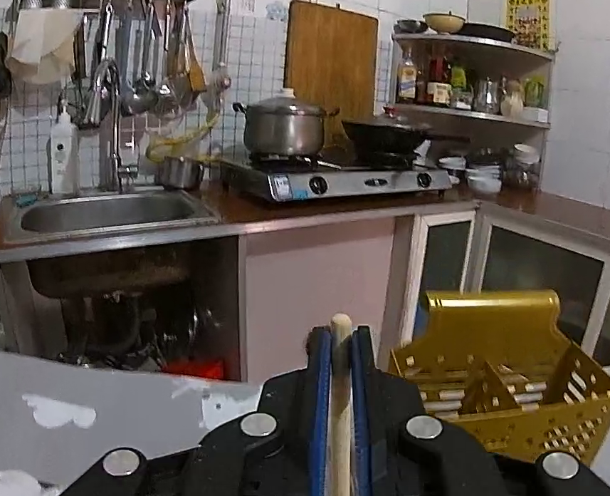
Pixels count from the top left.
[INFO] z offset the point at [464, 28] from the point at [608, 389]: 139 centimetres.
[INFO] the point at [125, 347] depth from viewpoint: 125 centimetres.
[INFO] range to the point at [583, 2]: 145 centimetres.
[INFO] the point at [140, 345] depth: 141 centimetres.
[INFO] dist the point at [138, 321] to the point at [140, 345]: 26 centimetres.
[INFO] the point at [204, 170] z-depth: 140 centimetres.
